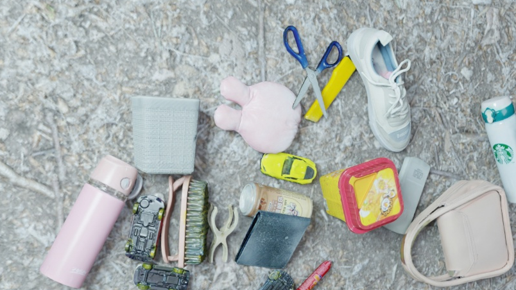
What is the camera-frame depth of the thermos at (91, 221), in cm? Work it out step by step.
Edge pixels: (126, 163), (54, 281)
Real size across the line of sight ≈ 20.9 cm
Size in the image = √((126 - 54)² + (281 - 163)²) = 138 px
Focal length ≈ 590 px
Depth = focal length · real size / size in the image = 590 · 20.9 / 138 = 89.4 cm
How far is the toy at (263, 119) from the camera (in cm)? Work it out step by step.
Edge pixels: (213, 115), (301, 115)
Real size across the line of sight ≈ 14.6 cm
Size in the image = 301 - 213 = 88 px
Depth = focal length · real size / size in the image = 590 · 14.6 / 88 = 97.9 cm
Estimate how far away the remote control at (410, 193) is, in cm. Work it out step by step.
Edge pixels: (419, 158), (393, 232)
Real size across the line of sight ≈ 15.1 cm
Size in the image = √((419 - 393)² + (232 - 158)²) = 78 px
Depth = focal length · real size / size in the image = 590 · 15.1 / 78 = 114.2 cm
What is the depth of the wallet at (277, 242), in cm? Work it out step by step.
Edge pixels: (235, 261), (310, 219)
Real size across the line of sight ≈ 14.6 cm
Size in the image = √((310 - 235)² + (261 - 219)²) = 86 px
Depth = focal length · real size / size in the image = 590 · 14.6 / 86 = 100.2 cm
